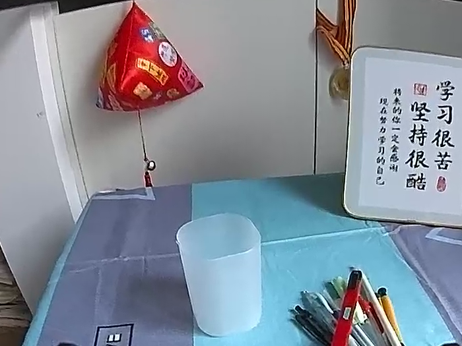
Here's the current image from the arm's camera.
A vertical partition drawn in the image halfway between the translucent empty cup and the red hanging ornament splits the picture in two. Which part holds the translucent empty cup: right or left?
Options: right | left
right
If a sheet slid horizontally across the camera's lens and covered the red hanging ornament before the translucent empty cup, which side did it come in from, right or left?
Options: right | left
left
When painting this scene from back to front, would the translucent empty cup be painted after the red hanging ornament?
Options: yes | no
yes
If held right in front of the wrist camera, which would block less of the view, the translucent empty cup or the framed calligraphy board at 414,138?
Options: the translucent empty cup | the framed calligraphy board
the translucent empty cup
In a Cartesian frame with y pointing up over the image, would subtracting the y of the translucent empty cup from the y of the red hanging ornament give a positive or negative number?
Options: negative | positive
positive
If the translucent empty cup were set centered on the framed calligraphy board at 414,138, would some of the framed calligraphy board at 414,138 still show around it when seen from above?
Options: yes | no
yes
